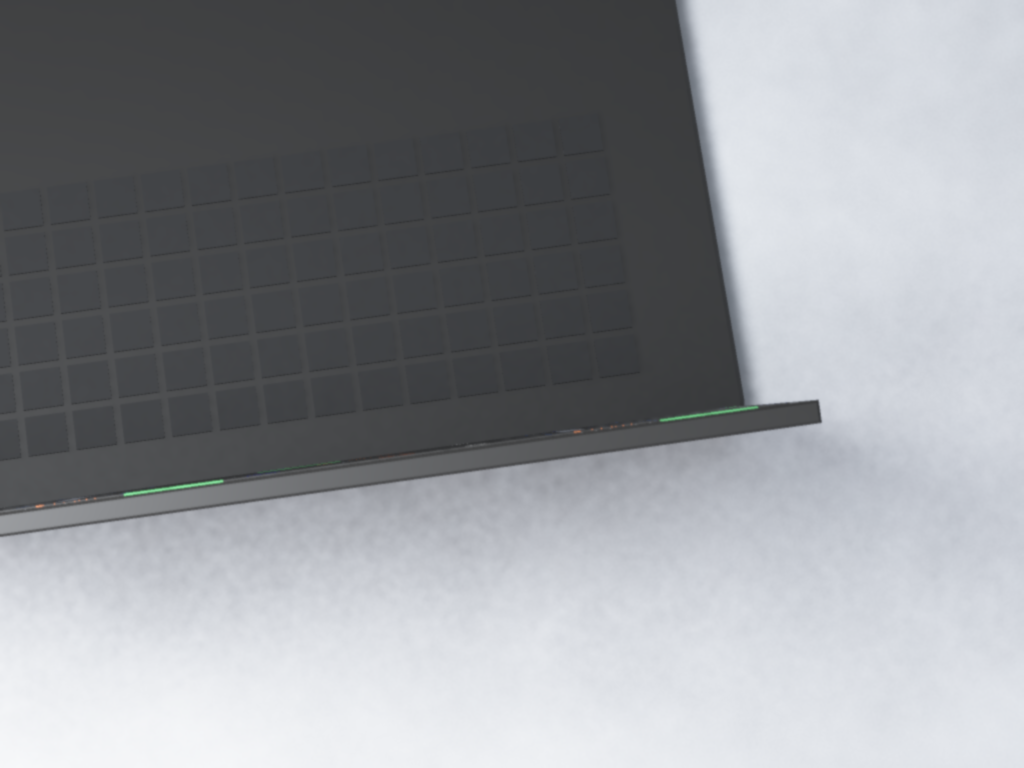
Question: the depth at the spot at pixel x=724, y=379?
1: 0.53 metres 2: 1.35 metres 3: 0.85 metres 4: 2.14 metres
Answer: 2

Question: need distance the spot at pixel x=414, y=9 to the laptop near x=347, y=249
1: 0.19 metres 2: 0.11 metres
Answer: 2

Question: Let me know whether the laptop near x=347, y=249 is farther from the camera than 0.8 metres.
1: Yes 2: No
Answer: 1

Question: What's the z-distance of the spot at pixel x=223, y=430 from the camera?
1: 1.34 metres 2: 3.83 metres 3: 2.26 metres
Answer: 1

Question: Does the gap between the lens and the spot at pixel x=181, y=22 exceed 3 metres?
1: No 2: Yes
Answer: 1

